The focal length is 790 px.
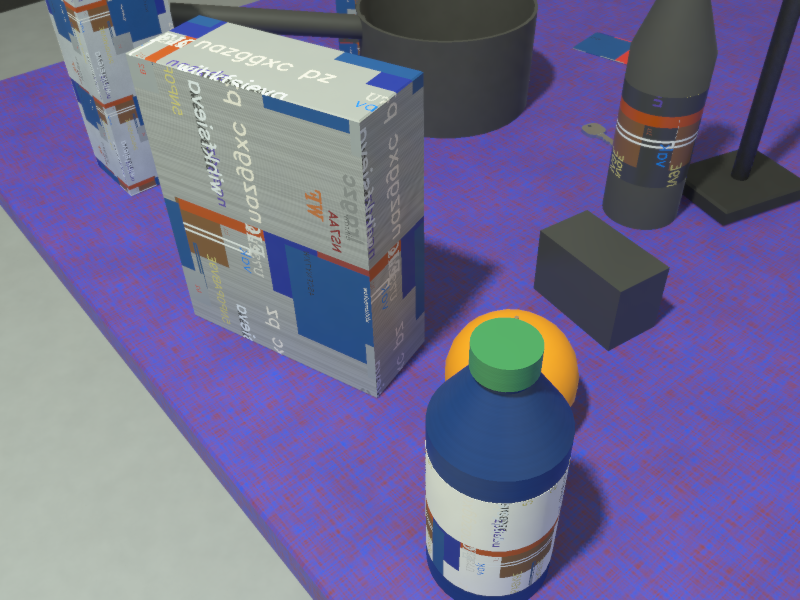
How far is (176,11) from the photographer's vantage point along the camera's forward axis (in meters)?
0.68

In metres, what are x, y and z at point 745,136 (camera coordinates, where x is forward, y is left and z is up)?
(0.632, -0.275, 0.130)

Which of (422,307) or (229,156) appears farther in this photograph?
(422,307)

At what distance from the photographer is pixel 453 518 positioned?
1.176ft

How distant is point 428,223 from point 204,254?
0.20 metres

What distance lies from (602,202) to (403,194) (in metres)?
0.28

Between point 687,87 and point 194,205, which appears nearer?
point 194,205

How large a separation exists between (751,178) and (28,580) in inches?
48.08

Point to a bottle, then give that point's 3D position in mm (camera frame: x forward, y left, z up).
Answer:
(496,467), at (326, -40, -69)

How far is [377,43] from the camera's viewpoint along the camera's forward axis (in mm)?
712

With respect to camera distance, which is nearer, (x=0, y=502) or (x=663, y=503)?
(x=663, y=503)

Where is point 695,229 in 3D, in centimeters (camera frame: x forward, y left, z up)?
(63.2, -23.5, 5.6)

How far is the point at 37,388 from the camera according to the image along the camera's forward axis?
1.59m

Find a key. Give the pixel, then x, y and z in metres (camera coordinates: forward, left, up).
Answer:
(596, 132), at (0.740, -0.183, 0.156)

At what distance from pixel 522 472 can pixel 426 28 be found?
0.63 m

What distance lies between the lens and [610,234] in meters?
0.54

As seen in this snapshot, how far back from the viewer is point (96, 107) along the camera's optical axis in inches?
25.42

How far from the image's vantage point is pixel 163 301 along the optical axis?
1.910 feet

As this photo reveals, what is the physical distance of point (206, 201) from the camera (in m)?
0.48
